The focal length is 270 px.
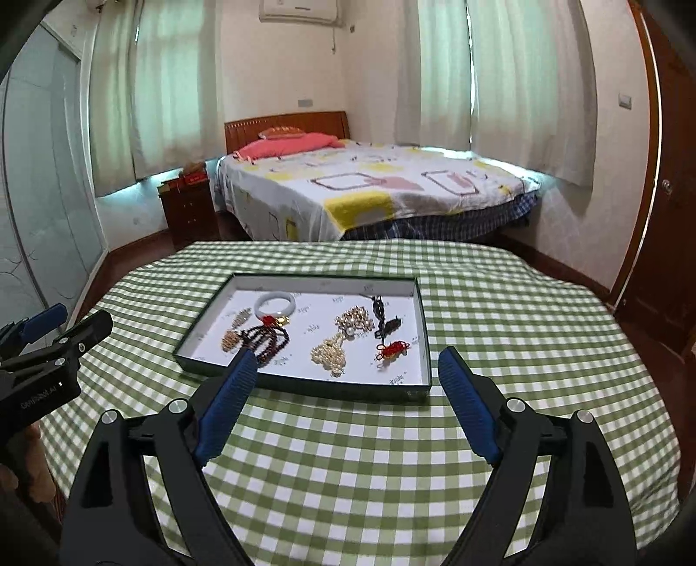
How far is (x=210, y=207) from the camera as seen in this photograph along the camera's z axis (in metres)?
2.033

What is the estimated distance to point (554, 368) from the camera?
0.938 ft

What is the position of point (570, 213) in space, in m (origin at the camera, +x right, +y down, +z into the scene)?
(1.361, -0.406, 1.182)

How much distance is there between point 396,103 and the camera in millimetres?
2042

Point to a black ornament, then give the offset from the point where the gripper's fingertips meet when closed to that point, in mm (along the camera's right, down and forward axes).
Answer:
(387, 327), offset (55, 30, 247)

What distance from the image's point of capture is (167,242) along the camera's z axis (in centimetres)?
203.9

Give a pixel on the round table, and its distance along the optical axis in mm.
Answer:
(522, 305), 410 mm

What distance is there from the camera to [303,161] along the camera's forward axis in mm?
1512

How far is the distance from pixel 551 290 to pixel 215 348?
24.92 inches

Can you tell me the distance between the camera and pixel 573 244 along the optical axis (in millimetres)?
1222

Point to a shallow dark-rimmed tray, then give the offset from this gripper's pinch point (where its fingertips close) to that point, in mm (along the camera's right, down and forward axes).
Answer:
(305, 383), offset (-48, 77, 147)

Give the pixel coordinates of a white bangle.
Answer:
(275,301)

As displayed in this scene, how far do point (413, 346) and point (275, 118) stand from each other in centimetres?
270.5

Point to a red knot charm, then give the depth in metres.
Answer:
(392, 349), 0.332 metres

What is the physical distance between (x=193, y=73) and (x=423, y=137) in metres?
2.153

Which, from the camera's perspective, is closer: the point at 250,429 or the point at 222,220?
the point at 250,429

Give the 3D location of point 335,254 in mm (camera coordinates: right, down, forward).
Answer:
(-29, -58, 611)

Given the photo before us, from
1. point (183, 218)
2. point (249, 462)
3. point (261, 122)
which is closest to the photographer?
point (249, 462)

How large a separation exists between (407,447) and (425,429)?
2.9cm

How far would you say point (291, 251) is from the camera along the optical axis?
0.615 m

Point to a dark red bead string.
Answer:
(266, 340)

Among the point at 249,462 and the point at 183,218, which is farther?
the point at 183,218

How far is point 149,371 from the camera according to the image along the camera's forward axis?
30.7 centimetres
